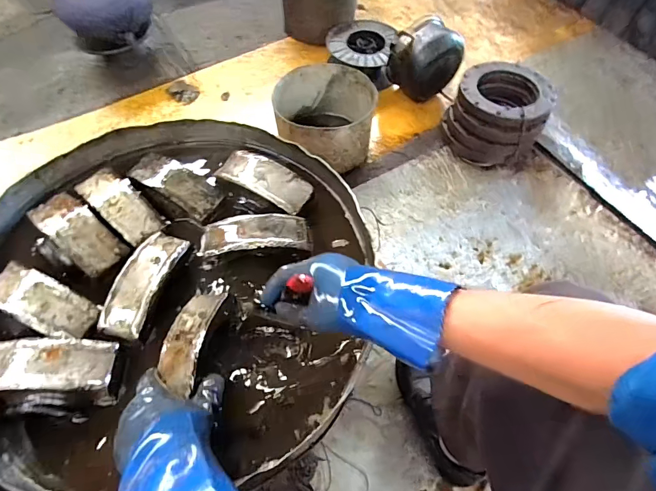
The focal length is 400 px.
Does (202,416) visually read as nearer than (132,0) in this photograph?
Yes

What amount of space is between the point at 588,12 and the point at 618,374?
71.84 inches

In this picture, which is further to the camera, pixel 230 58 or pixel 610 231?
pixel 230 58

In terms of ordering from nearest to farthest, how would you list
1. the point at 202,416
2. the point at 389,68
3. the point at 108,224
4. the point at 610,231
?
the point at 202,416 → the point at 108,224 → the point at 610,231 → the point at 389,68

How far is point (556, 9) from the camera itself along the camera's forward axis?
1569 mm

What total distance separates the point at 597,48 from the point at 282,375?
1.665 metres

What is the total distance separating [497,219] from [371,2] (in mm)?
1092

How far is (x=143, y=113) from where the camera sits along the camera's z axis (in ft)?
4.138

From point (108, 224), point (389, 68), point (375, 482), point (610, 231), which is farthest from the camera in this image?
point (389, 68)

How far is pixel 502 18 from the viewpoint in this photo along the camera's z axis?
156.7 cm

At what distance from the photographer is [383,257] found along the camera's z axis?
3.287 feet

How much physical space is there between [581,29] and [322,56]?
0.975 meters

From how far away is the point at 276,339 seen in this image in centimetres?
55.7

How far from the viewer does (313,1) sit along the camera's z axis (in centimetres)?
136.1

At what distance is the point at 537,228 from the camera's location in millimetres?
1061

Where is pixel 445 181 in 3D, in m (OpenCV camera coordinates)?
(0.327, -0.178, 1.106)

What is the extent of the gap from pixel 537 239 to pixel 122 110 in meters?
1.286

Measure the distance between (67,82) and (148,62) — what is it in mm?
265

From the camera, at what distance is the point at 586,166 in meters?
1.155

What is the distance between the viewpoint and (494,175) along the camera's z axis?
1.134 metres

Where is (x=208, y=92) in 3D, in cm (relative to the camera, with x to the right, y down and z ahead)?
(-39.3, -50.2, 130.7)

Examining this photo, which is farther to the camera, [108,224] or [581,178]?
[581,178]

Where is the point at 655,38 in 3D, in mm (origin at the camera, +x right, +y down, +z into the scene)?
(1197, -757, 1459)
